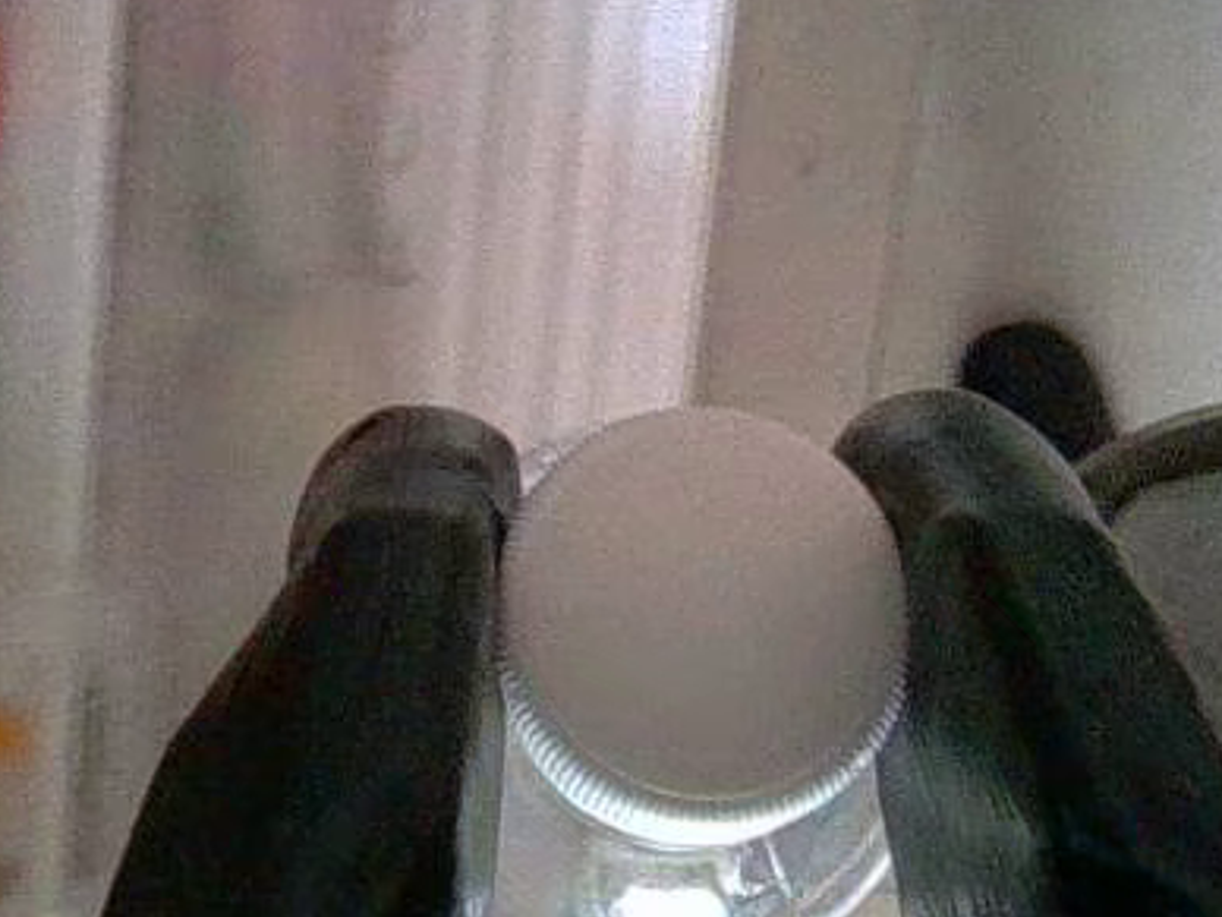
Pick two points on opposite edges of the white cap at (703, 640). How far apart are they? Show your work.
True size ≈ 2.8 cm
Endpoints: (703, 411), (703, 842)
Size in the image = 842 − 411 = 431 px
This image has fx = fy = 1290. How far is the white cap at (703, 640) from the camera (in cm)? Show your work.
Distance = focal length × true size ÷ size in the image = 1290 × 2.8 ÷ 431 = 8.4 cm
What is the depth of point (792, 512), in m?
0.088
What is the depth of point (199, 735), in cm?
6.5
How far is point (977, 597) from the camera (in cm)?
7.5
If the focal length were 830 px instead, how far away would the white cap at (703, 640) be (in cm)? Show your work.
Distance = focal length × true size ÷ size in the image = 830 × 2.8 ÷ 431 = 5.4 cm
